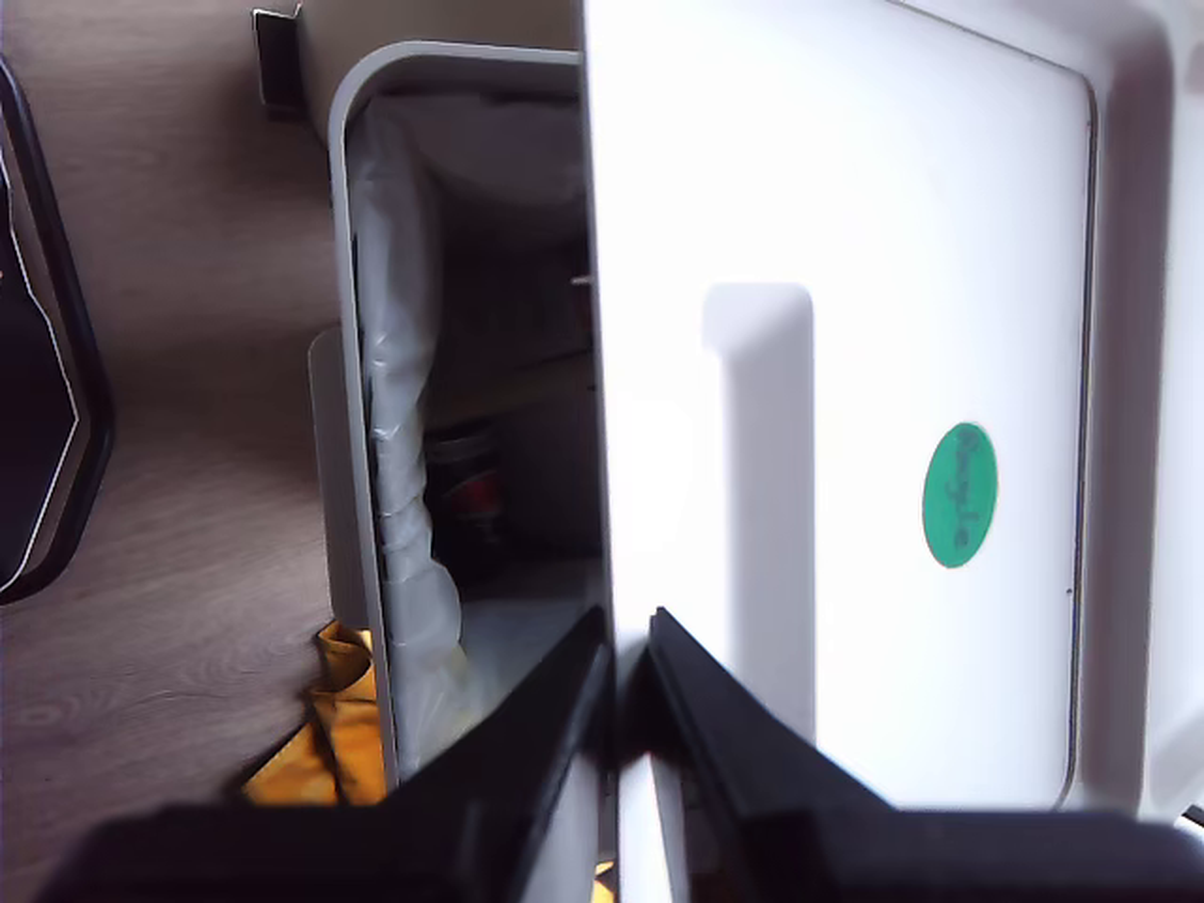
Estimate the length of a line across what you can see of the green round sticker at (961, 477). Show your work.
Real size: about 3.6 cm
Opposite edges: (952, 567), (968, 423)
Size in pixels = sqrt((968 - 952)^2 + (567 - 423)^2) = 145 px
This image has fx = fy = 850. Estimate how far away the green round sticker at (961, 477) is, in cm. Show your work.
Distance from the camera = focal length * real size / size in pixels = 850 * 3.6 / 145 = 21.1 cm
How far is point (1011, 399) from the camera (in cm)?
22.2
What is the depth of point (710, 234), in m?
0.149
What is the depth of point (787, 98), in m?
0.160
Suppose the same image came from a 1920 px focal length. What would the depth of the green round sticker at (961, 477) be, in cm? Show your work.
Distance from the camera = focal length * real size / size in pixels = 1920 * 3.6 / 145 = 47.7 cm
